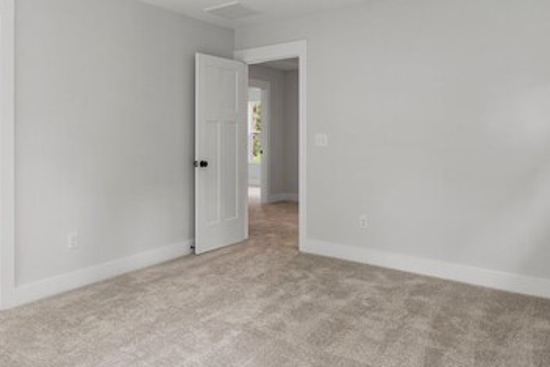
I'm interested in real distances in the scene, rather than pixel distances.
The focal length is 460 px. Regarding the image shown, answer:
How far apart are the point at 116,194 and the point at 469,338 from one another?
9.13 feet

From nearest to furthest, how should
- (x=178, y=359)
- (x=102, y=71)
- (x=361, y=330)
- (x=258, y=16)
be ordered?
1. (x=178, y=359)
2. (x=361, y=330)
3. (x=102, y=71)
4. (x=258, y=16)

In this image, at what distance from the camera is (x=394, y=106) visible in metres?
4.23

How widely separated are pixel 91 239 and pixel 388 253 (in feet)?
8.51

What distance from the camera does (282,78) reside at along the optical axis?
855 cm

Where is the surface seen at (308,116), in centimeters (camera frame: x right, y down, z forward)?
(32, -69, 471)

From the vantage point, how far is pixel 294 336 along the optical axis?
9.44ft

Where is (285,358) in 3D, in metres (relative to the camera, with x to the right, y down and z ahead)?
(0.04, 0.92, 2.60)

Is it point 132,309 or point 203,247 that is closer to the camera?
point 132,309

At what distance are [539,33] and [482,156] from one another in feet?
3.27

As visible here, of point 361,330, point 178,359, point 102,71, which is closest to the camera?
point 178,359

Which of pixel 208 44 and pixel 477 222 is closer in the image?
pixel 477 222

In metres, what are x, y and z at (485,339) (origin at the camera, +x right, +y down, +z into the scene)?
(1.21, 0.90, 2.95)

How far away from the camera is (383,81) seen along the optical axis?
14.0 feet

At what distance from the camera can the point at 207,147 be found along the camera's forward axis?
464 cm

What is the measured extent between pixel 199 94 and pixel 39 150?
5.48 ft

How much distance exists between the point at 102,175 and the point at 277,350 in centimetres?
205

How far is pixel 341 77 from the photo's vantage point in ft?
14.7

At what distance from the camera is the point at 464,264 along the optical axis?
4.02m

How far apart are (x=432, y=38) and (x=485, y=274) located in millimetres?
1960

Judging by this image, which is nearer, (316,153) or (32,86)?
(32,86)

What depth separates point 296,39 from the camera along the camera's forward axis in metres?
4.67

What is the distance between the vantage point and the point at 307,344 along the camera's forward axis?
9.13 feet
